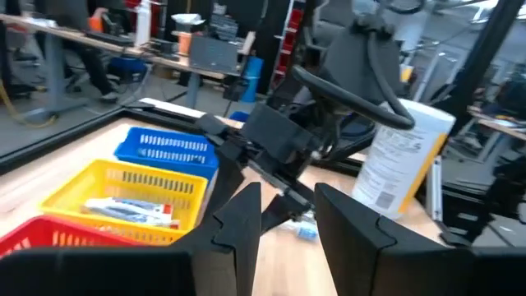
What is the red basket near 46,231's position relative to the fingertips, in the tool frame? Reply in plain English. Answer: 21.4 centimetres left, 9.9 centimetres down and 10.7 centimetres forward, relative to the hand.
Approach-axis distance from fingertips to the yellow basket near 125,180, please. Tell me briefly. Answer: 23.4 centimetres along the approach axis.
How much do the fingers need to go left or right to get in line with the yellow basket near 125,180? Tell me briefly. Answer: Probably 20.5 centimetres left.
